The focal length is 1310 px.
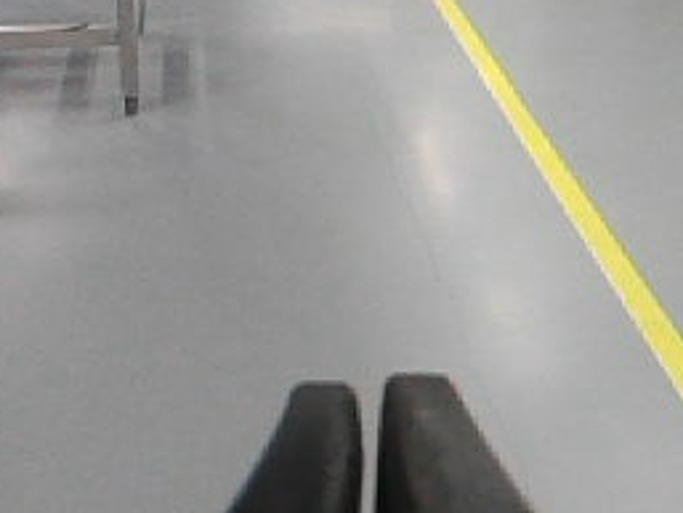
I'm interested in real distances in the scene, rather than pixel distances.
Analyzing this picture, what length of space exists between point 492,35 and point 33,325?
65.08 inches

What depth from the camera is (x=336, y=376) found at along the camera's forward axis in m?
1.90

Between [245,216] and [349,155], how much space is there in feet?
1.08

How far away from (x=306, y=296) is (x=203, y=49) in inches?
49.51

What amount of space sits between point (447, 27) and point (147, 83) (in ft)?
2.73

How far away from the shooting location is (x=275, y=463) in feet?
0.33

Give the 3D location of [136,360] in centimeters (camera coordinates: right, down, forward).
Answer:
(-29.7, 15.0, 195.0)

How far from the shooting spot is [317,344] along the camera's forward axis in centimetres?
198.3

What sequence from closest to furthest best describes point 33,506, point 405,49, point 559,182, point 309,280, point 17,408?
point 33,506
point 17,408
point 309,280
point 559,182
point 405,49

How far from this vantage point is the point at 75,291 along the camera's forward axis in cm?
213.3

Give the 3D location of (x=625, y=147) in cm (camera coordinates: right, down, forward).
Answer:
(58.0, -22.2, 265.7)

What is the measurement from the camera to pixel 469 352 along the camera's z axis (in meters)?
1.96

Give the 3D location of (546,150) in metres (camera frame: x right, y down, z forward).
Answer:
(0.415, -0.215, 2.642)

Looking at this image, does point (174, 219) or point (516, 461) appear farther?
point (174, 219)

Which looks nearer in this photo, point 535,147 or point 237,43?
point 535,147

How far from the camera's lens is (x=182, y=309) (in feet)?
6.82

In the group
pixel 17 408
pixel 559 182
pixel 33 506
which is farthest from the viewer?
pixel 559 182

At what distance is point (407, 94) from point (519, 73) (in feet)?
1.01

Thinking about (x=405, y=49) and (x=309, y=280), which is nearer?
(x=309, y=280)

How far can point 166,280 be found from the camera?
2159mm

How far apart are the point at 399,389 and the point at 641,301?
2.03m

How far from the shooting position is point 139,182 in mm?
2510

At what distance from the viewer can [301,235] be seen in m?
2.31
